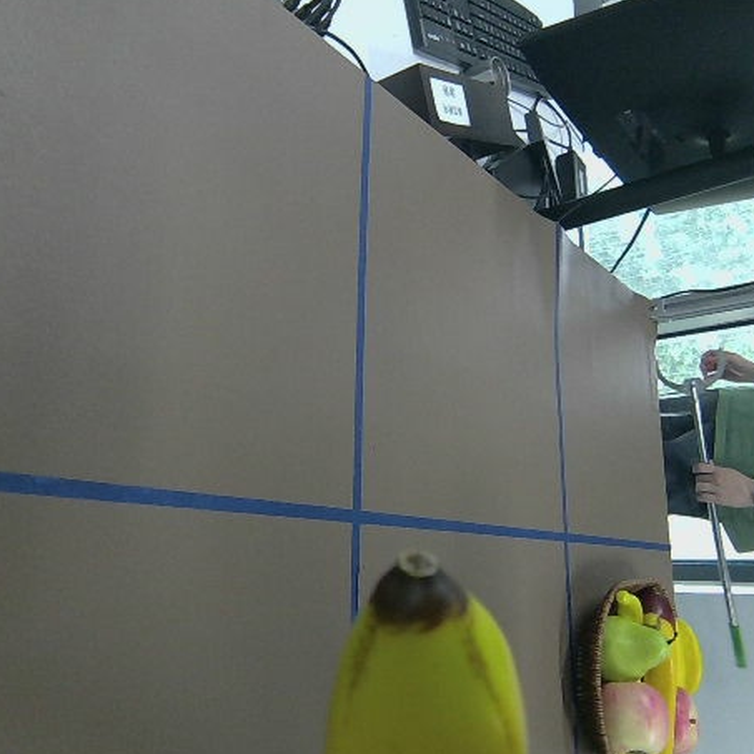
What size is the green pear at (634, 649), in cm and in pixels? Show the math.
Physical size ≈ 6.9 cm
Endpoints: (603, 649), (668, 649)
Size in pixels = 668 - 603 = 65 px
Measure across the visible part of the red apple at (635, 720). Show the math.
Physical size ≈ 6.7 cm
Endpoints: (605, 720), (668, 720)
Size in pixels = 668 - 605 = 63 px
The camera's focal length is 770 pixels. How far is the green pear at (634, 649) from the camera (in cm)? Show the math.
Distance from the camera = focal length · physical size / size in pixels = 770 · 6.9 / 65 = 81.7 cm
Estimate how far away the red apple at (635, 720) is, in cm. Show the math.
Distance from the camera = focal length · physical size / size in pixels = 770 · 6.7 / 63 = 81.9 cm
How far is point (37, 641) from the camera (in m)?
0.391
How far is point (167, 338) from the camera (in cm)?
48.5
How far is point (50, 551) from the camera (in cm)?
40.4
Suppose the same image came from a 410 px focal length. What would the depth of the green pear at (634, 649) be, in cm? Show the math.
Distance from the camera = focal length · physical size / size in pixels = 410 · 6.9 / 65 = 43.5 cm
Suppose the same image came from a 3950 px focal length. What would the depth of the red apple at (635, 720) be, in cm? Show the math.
Distance from the camera = focal length · physical size / size in pixels = 3950 · 6.7 / 63 = 420.1 cm
